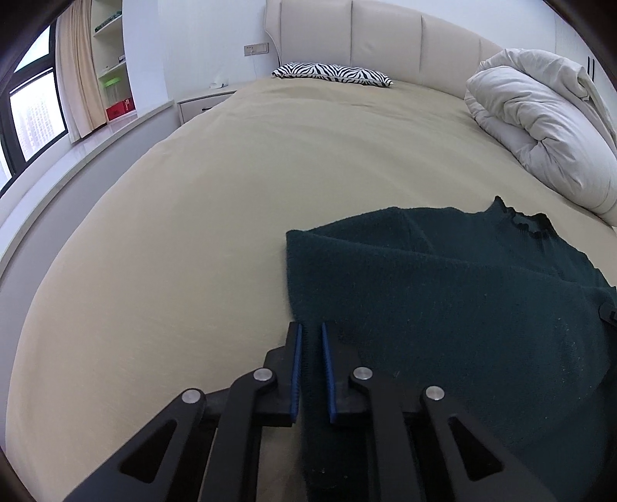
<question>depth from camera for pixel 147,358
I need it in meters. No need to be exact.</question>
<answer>0.11 meters</answer>
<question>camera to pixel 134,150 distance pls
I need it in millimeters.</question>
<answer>907 millimeters</answer>
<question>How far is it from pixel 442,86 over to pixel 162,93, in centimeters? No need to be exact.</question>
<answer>193 centimeters</answer>
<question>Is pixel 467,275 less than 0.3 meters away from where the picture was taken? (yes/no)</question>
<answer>yes</answer>
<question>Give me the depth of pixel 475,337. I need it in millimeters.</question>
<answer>113 millimeters</answer>
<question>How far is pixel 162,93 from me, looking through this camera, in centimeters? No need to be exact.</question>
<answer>106 centimeters</answer>
